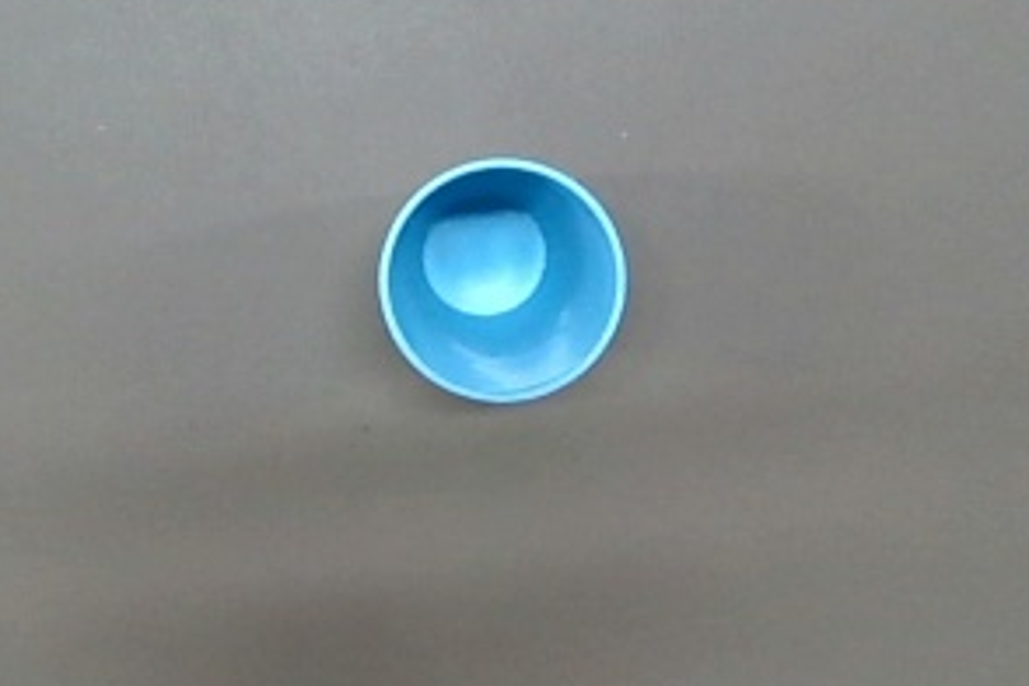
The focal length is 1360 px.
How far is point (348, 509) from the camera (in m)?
0.546
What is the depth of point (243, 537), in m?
0.546
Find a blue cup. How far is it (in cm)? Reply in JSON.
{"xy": [498, 267], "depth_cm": 52.3}
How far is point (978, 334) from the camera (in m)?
0.544
